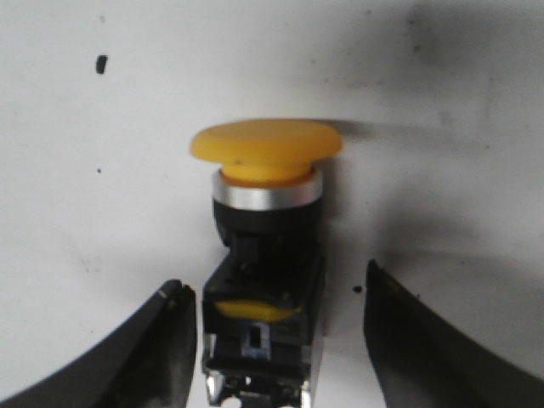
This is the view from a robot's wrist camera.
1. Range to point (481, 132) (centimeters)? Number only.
11.3
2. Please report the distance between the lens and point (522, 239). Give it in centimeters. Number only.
11.9
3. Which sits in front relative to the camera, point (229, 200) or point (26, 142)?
point (229, 200)
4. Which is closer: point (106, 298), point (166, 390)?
point (166, 390)
